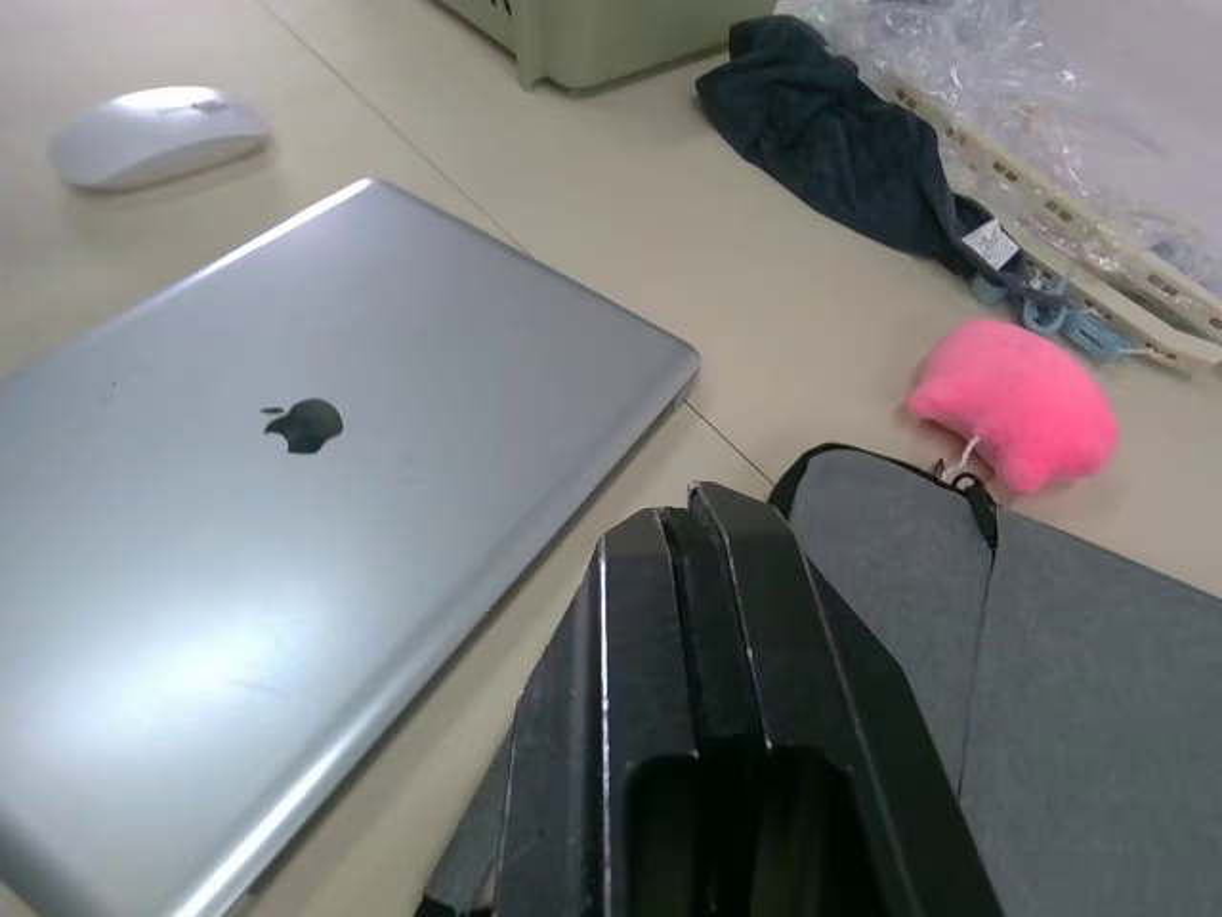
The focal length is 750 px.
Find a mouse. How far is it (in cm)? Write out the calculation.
Location: (142, 138)
Edge pixels: (53, 162), (252, 109)
Size in the image = √((252 - 53)² + (162 - 109)²) = 206 px
Actual size ≈ 11.1 cm
Distance = focal length · actual size / size in the image = 750 · 11.1 / 206 = 40.4 cm
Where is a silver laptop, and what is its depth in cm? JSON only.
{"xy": [291, 472], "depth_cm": 31.4}
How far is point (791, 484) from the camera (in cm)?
33.8
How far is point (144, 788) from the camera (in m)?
0.23
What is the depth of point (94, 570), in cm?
27.6
